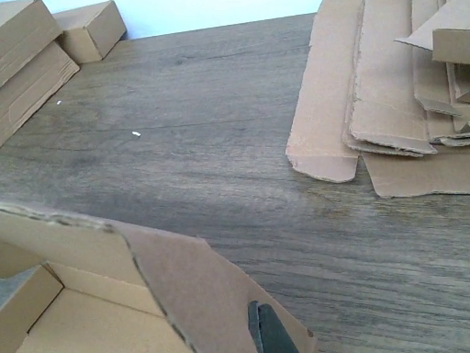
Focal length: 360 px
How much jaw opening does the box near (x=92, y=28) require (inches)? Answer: ~4.4 in
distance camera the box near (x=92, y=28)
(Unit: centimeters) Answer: ~53.1 cm
